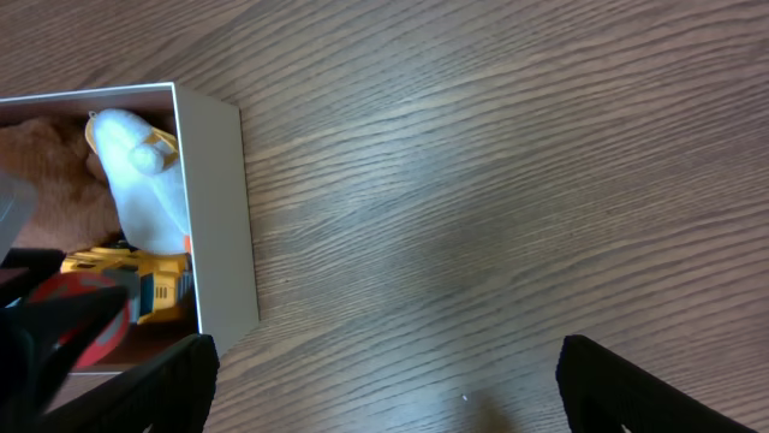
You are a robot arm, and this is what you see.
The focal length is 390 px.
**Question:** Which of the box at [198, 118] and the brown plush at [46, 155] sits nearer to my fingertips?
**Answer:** the box

